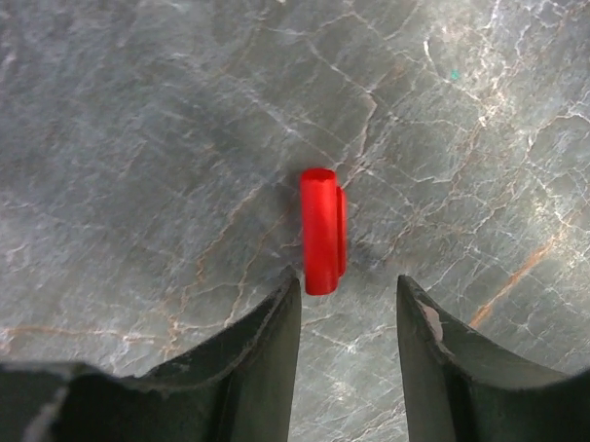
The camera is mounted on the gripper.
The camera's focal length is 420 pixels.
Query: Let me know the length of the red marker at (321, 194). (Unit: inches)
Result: Around 1.7 inches long.
